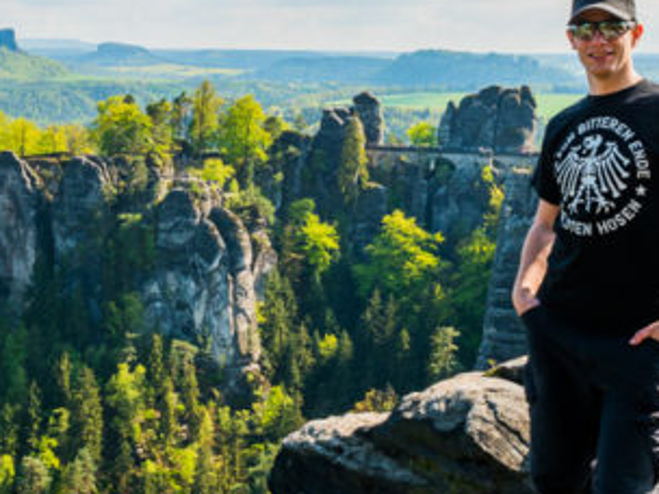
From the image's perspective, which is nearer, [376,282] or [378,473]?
[378,473]

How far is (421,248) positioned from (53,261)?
29.2 m

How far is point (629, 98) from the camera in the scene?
6643 millimetres

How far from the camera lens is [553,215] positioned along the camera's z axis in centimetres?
748

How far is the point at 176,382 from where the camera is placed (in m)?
60.8

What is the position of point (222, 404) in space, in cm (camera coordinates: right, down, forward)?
(-782, 1090, 6258)

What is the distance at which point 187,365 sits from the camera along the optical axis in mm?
61131

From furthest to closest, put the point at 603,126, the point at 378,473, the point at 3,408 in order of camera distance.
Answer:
the point at 3,408 > the point at 378,473 > the point at 603,126

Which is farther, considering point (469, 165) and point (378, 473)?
point (469, 165)

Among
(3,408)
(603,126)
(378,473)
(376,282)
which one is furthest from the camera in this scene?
(376,282)

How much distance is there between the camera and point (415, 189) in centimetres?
7913

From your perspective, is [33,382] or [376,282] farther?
[376,282]

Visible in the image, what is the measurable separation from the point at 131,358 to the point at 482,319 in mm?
24928

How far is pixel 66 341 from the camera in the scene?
64.3m

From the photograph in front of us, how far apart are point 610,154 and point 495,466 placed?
7.69 m

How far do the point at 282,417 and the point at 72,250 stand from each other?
20.1 m

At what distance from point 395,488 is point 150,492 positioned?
41.9m

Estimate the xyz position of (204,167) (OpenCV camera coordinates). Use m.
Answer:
(-10.84, -6.76, 74.39)

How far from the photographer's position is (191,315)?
62.9 metres

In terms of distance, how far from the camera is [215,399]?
62.0 m

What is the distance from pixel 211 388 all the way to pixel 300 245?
16258 millimetres

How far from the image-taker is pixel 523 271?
7.37 meters

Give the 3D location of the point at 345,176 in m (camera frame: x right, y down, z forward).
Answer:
(1.03, -6.20, 77.39)
